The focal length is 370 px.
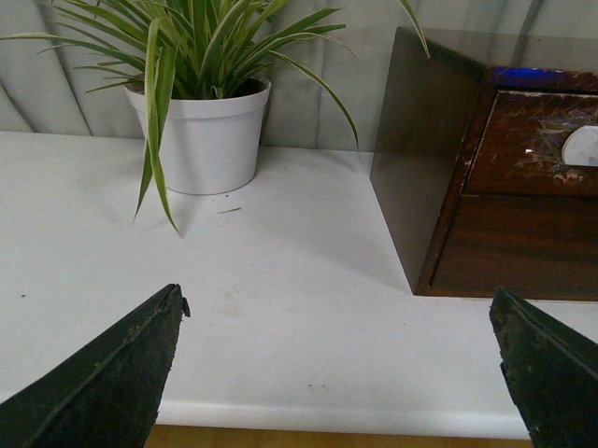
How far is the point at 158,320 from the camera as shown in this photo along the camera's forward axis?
0.272 ft

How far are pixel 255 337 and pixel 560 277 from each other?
280 mm

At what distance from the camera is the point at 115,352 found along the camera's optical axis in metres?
0.07

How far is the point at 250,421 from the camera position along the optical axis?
10.01 inches

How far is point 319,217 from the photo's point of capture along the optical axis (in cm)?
47.2

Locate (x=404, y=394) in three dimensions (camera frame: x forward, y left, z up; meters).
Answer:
(0.269, -0.076, -0.120)

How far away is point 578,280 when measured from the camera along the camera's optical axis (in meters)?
0.34

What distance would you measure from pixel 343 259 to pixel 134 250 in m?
0.22

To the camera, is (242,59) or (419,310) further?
(242,59)

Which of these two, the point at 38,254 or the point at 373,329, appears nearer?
the point at 373,329

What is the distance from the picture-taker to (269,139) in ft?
2.11

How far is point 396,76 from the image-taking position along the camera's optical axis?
453 mm

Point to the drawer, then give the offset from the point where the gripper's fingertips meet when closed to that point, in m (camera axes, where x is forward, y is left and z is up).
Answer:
(523, 140), offset (0.164, -0.152, 0.083)

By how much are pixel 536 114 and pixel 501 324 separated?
22.4 centimetres

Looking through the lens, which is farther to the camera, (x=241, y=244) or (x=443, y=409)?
(x=241, y=244)

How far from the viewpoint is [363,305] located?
1.128 ft

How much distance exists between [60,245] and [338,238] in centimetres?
30.3

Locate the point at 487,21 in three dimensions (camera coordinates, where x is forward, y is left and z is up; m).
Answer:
(0.516, -0.263, 0.292)
